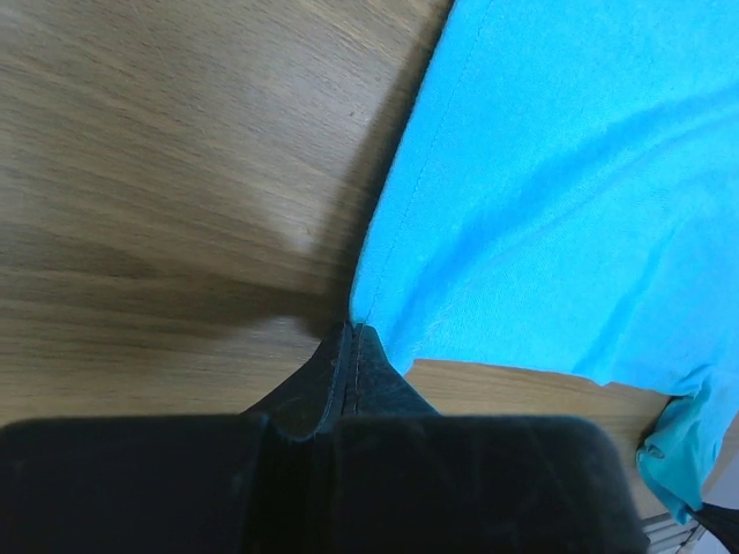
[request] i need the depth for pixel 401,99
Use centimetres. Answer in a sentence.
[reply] Pixel 401,99 sits 14.1 centimetres from the camera.
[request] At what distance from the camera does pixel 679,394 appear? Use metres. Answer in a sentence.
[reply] Pixel 679,394 appears at a camera distance of 0.385 metres.
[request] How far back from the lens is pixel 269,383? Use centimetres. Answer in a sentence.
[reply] Pixel 269,383 is at a depth of 16.2 centimetres.
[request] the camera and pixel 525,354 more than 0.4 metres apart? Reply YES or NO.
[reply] NO
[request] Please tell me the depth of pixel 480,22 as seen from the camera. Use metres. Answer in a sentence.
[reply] The depth of pixel 480,22 is 0.141 metres.
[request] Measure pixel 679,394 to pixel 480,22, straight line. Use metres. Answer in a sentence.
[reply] Between pixel 679,394 and pixel 480,22, the distance is 0.379 metres.
